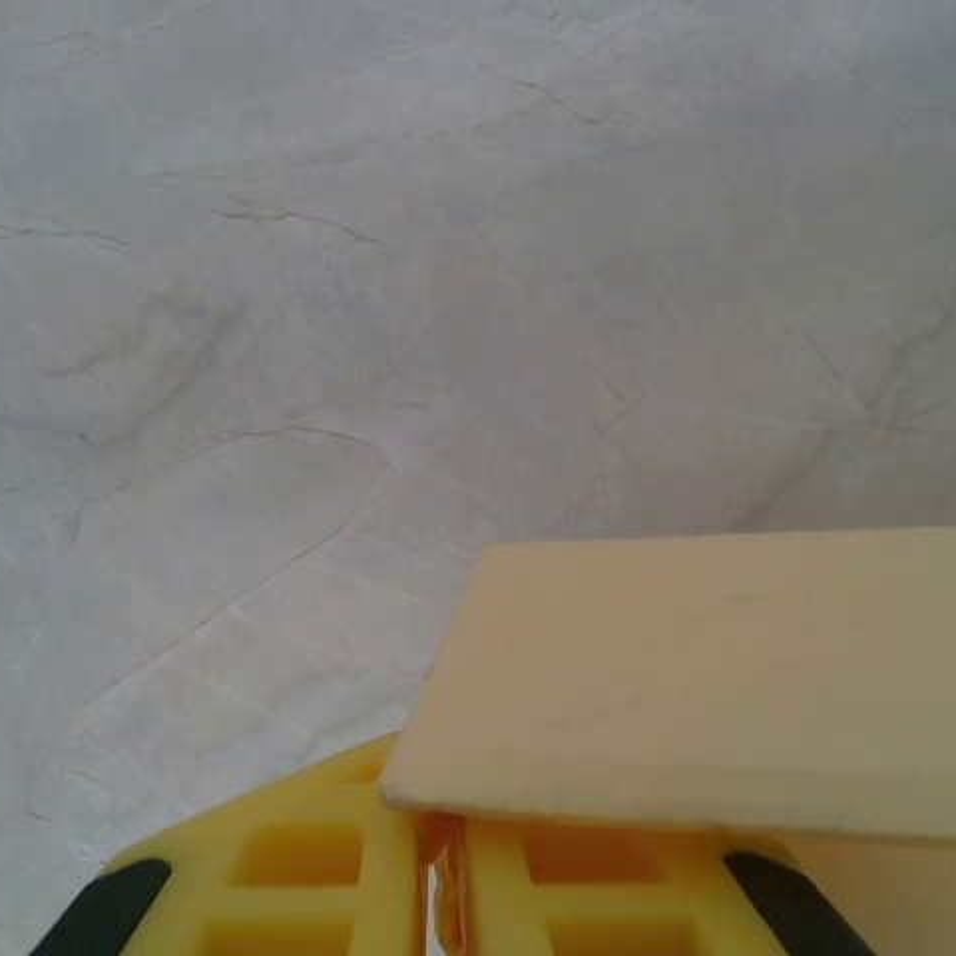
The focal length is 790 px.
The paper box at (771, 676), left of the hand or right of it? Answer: right
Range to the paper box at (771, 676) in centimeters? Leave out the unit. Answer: 6.9
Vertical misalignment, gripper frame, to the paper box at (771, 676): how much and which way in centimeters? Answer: up by 2.6
